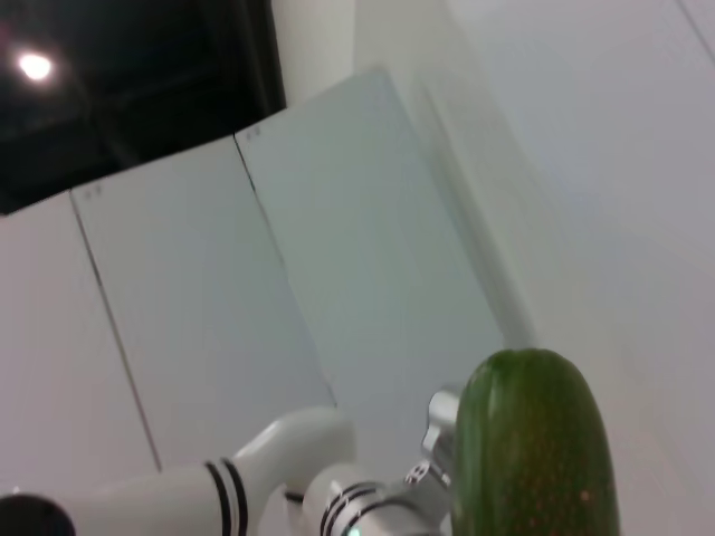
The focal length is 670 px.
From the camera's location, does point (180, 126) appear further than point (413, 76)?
Yes

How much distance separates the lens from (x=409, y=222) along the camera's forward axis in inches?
53.60

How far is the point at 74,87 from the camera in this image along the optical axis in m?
4.001

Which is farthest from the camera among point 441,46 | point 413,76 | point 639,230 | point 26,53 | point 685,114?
point 26,53

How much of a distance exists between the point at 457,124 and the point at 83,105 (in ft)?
11.875

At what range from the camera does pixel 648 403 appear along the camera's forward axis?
2.839 feet

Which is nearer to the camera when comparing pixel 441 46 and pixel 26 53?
pixel 441 46

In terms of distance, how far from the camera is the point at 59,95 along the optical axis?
4.008m

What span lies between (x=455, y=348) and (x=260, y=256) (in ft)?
1.488

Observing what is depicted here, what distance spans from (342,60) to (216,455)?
3.526ft

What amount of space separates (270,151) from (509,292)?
0.606 metres

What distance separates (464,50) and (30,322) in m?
1.062

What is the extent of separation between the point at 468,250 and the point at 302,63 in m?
1.421

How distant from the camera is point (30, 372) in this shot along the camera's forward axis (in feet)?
4.709

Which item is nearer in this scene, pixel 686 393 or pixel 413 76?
pixel 686 393

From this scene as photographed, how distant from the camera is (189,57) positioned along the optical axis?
421.5 cm

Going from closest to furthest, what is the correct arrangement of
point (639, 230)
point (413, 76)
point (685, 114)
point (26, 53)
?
point (685, 114), point (639, 230), point (413, 76), point (26, 53)

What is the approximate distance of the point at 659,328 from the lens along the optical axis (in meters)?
0.775

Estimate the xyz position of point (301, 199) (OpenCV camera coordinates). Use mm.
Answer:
(-136, -151, 1429)

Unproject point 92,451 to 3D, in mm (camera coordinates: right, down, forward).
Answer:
(-560, 372, 1400)

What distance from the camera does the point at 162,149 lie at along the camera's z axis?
411.0 cm

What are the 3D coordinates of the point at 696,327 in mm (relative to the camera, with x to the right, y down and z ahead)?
(343, 59, 707)

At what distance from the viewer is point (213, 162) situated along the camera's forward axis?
1.483 m
